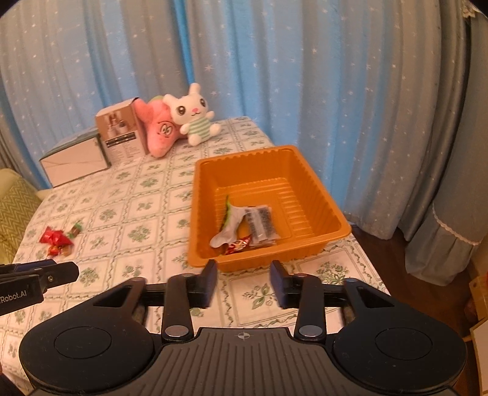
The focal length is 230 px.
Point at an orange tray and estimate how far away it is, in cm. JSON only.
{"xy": [317, 182], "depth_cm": 36.6}
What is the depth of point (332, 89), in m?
0.76
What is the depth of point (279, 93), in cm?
83.1
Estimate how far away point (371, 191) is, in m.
1.12
